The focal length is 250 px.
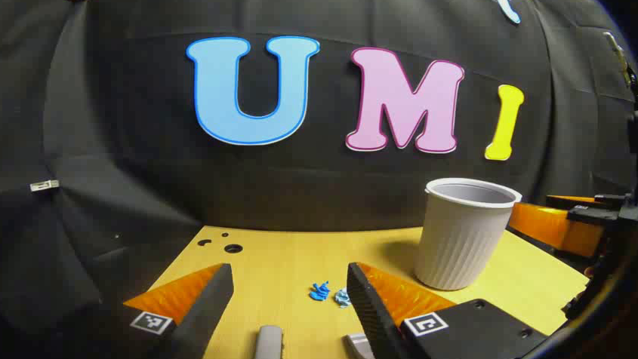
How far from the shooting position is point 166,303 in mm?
92

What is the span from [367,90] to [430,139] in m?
0.244

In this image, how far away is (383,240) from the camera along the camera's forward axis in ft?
2.416

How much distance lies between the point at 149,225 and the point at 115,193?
0.172m

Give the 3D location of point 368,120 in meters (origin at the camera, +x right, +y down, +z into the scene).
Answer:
(0.138, -0.179, 0.627)

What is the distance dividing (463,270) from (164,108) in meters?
0.860

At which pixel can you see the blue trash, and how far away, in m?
[322,293], 0.459 m

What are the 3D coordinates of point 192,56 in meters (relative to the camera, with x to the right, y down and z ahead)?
(-0.321, -0.360, 0.485)

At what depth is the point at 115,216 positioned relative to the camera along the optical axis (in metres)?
0.555

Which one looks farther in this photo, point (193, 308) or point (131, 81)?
point (131, 81)

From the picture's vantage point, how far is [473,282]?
1.474ft

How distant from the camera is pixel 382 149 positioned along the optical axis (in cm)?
67.0

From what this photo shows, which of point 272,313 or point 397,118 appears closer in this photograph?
point 272,313

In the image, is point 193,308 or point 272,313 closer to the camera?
point 193,308

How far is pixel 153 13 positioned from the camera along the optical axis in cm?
41.3

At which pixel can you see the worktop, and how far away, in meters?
[278,259], 0.615 meters

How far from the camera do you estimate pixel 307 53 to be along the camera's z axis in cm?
53.6

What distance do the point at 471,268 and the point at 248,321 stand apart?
46.4 cm

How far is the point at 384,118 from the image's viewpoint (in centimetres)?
63.7
